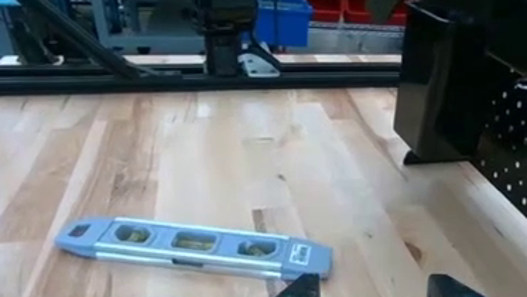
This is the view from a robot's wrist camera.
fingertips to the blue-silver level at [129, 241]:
32 cm.
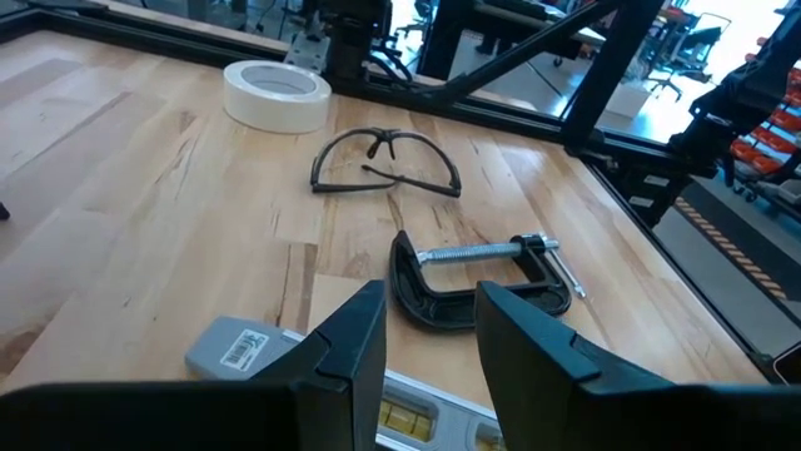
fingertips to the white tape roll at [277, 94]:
38 cm.
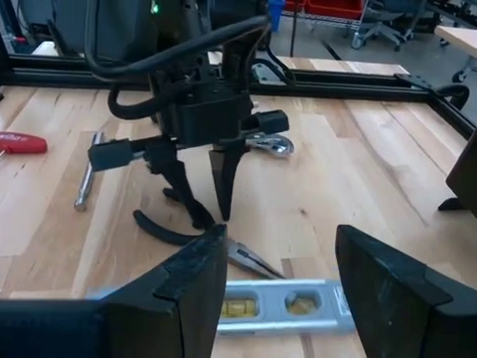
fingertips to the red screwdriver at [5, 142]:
39 cm.
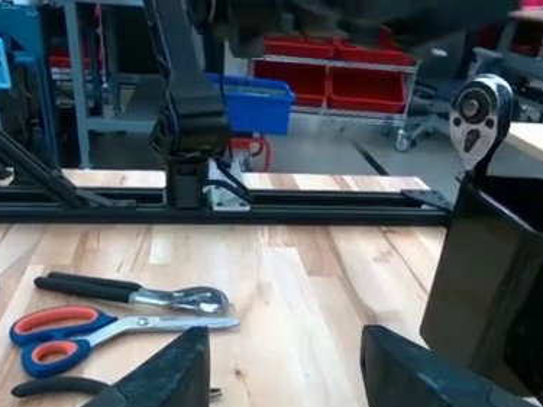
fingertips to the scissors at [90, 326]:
34 cm.
